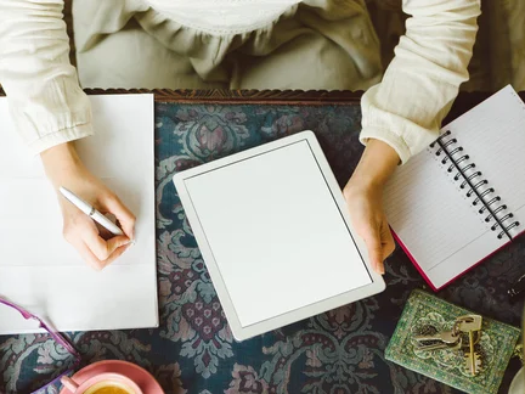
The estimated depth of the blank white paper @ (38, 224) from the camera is 936 mm.
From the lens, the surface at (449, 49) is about 950 mm away.
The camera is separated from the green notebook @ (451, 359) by 915 mm.
